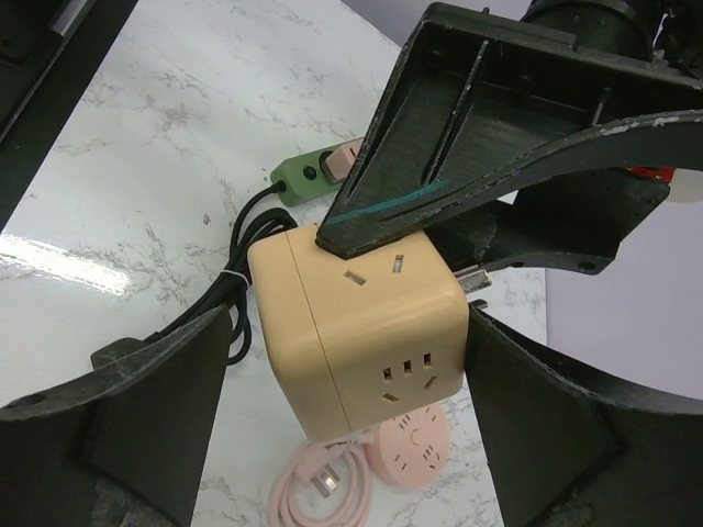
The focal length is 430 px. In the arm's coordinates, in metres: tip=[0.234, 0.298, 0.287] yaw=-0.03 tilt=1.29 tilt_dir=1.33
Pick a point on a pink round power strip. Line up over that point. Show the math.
Pink round power strip: pixel (409, 450)
Spot straight below the gripper: (344, 324)
Error right in the image ≈ 0.253 m
Error up in the image ≈ -0.061 m
Image right, in the arm's axes = (cos(yaw), sin(yaw)) = (cos(-0.03), sin(-0.03)) = (1.000, -0.030)
Image up, in the arm's axes = (-sin(yaw), cos(yaw)) = (0.030, 1.000)
Move = error right · image right + error up · image up = 0.253 · (1.000, -0.030) + (-0.061) · (0.030, 1.000) = (0.251, -0.069) m
Goal = tip + move = (0.234, 0.298) + (0.251, -0.069) = (0.485, 0.229) m
Length of the move = √(0.251² + (-0.069)²) = 0.260 m
Lined up to begin with (within 0.02 m)? 0.260 ≥ 0.02, so no
